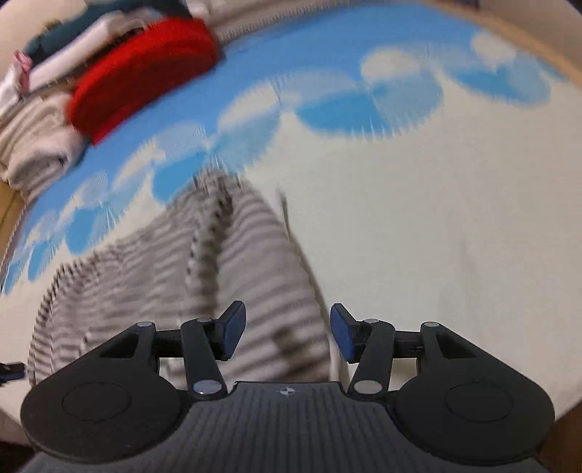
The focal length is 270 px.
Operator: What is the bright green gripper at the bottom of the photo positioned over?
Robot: The gripper is black, not bright green, and it is over a striped cloth.
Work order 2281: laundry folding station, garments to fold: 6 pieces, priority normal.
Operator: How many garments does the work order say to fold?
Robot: 6 pieces
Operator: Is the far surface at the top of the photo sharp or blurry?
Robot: Slightly blurry
Operator: what depth is the red folded cloth at (142, 69) at
Give it in inches.
Robot: Approximately 24.3 inches
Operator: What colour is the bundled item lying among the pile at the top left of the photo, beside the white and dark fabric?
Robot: The bundled item is red.
